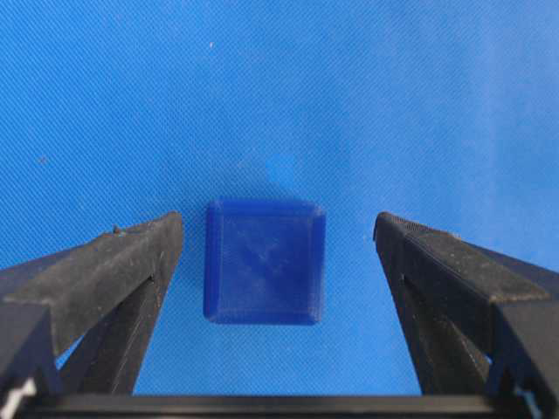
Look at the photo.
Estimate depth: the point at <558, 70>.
216 mm
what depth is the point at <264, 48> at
207 mm
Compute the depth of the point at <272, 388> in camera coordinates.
210 mm
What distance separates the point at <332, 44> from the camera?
209 mm
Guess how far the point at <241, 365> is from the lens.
209 mm
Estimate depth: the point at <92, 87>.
203 mm
